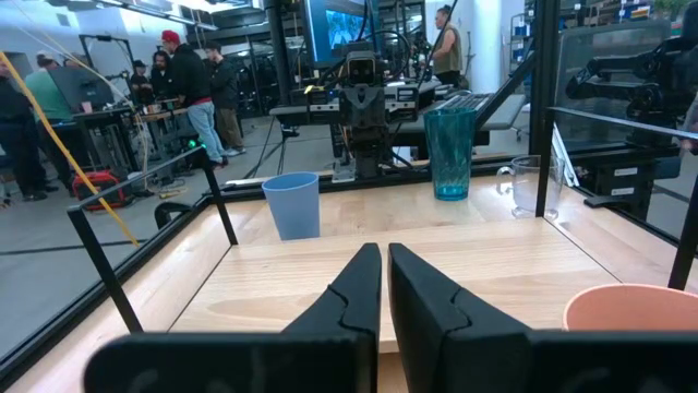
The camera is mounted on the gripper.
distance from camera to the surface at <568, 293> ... 11.8 in
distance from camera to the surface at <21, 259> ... 112.0 in
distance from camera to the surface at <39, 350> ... 14.6 in
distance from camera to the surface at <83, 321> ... 16.6 in
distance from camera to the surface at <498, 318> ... 2.4 in
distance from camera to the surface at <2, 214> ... 159.4 in
